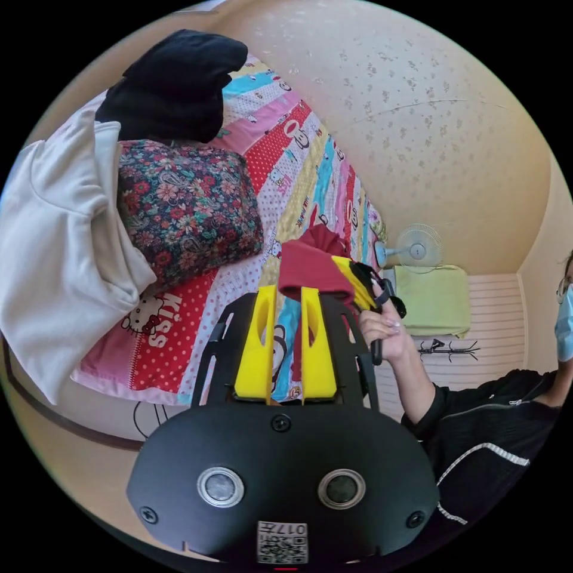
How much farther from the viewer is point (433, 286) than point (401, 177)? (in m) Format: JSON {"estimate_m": 0.774}
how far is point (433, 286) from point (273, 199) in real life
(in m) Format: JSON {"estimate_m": 2.410}
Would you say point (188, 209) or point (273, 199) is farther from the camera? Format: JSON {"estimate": "point (273, 199)"}
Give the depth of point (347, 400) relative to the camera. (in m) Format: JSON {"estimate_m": 0.057}
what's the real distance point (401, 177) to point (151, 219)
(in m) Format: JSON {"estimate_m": 1.647}
